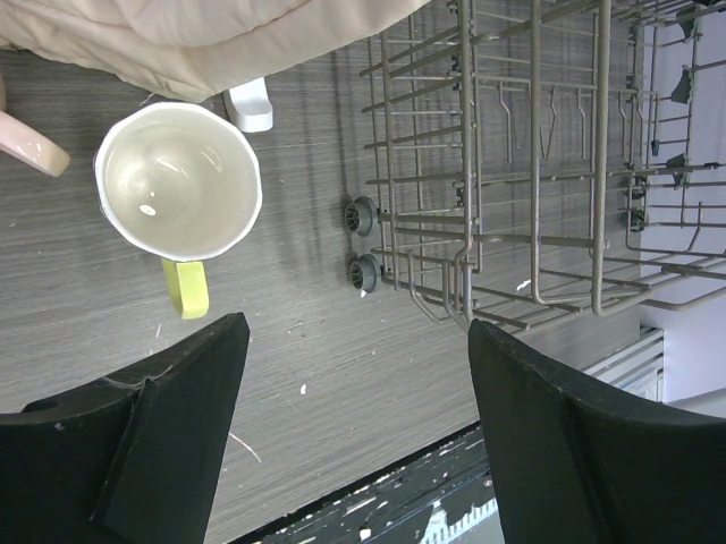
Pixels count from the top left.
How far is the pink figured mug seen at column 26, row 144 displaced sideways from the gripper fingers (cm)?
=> left: 16.6
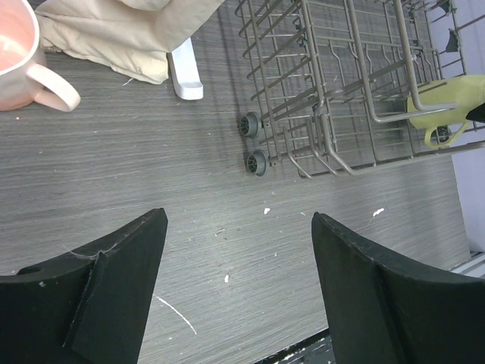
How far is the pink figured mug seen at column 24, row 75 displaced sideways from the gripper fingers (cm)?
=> left: 17.5
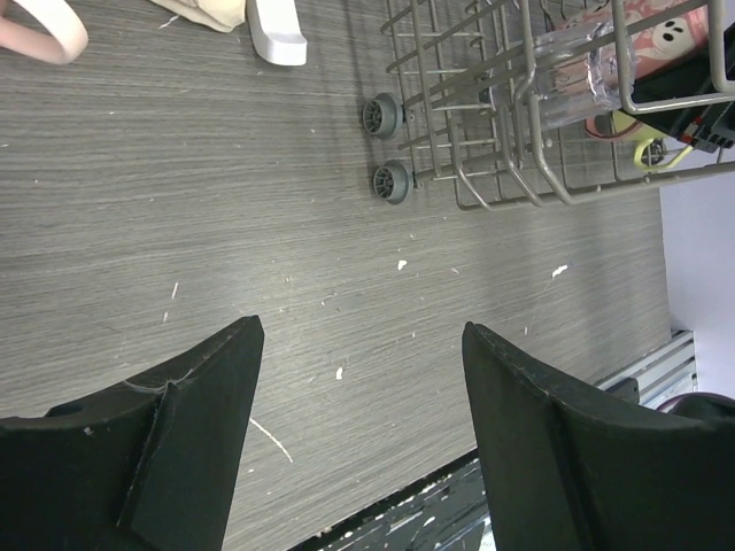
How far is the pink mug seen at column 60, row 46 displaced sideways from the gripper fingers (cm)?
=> left: 13.2
